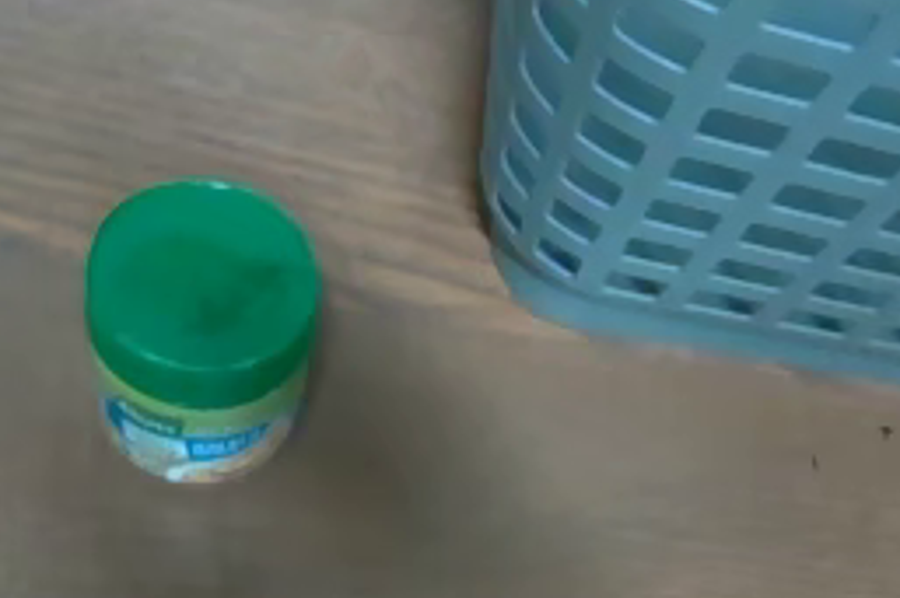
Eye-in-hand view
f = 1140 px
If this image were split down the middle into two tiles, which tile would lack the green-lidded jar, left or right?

Right

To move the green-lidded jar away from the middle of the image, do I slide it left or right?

Left

